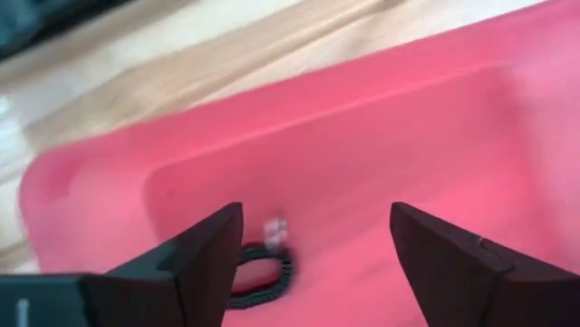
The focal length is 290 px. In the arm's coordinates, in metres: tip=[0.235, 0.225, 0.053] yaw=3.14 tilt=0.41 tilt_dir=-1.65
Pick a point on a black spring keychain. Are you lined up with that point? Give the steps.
Black spring keychain: pixel (263, 294)
Spot straight below the gripper: (306, 206)
Gap right in the picture ≈ -0.025 m
Gap up in the picture ≈ -0.049 m
Picture right, in the arm's axes = (cos(yaw), sin(yaw)) = (cos(3.14), sin(3.14)) = (-1.000, 0.002)
Picture up, in the arm's axes = (-sin(yaw), cos(yaw)) = (-0.002, -1.000)
Move = gap right * picture right + gap up * picture up = -0.025 * (-1.000, 0.002) + (-0.049) * (-0.002, -1.000) = (0.025, 0.049) m
Goal = tip + move = (0.235, 0.225) + (0.025, 0.049) = (0.260, 0.274) m
Length of the move = sqrt(0.025^2 + 0.049^2) = 0.055 m
Lined up (within 0.02 m)? 0.055 >= 0.02, so no
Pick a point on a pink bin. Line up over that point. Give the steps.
Pink bin: pixel (431, 125)
Spot straight below the gripper: (306, 206)
Gap right in the picture ≈ 0.073 m
Gap up in the picture ≈ 0.047 m
Picture right, in the arm's axes = (cos(yaw), sin(yaw)) = (cos(3.14), sin(3.14)) = (-1.000, 0.002)
Picture up, in the arm's axes = (-sin(yaw), cos(yaw)) = (-0.002, -1.000)
Move = gap right * picture right + gap up * picture up = 0.073 * (-1.000, 0.002) + 0.047 * (-0.002, -1.000) = (-0.073, -0.047) m
Goal = tip + move = (0.235, 0.225) + (-0.073, -0.047) = (0.162, 0.178) m
Length of the move = sqrt((-0.073)^2 + (-0.047)^2) = 0.087 m
Lined up before the move (within 0.02 m)? 0.087 >= 0.02, so no
